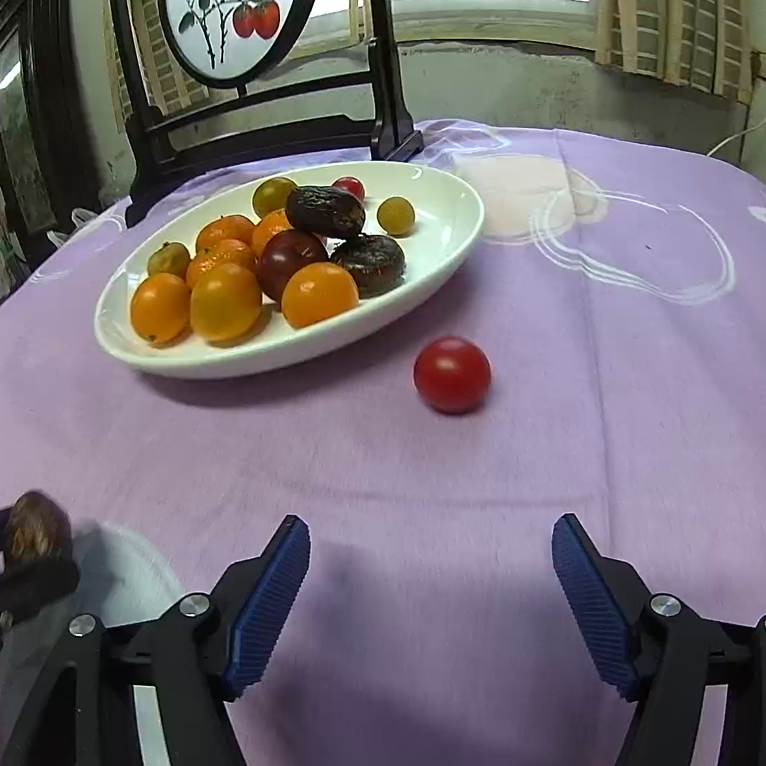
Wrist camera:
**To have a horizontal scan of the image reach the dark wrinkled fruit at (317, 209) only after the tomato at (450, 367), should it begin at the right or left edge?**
right

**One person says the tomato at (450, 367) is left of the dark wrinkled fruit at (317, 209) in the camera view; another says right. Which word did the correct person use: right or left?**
right

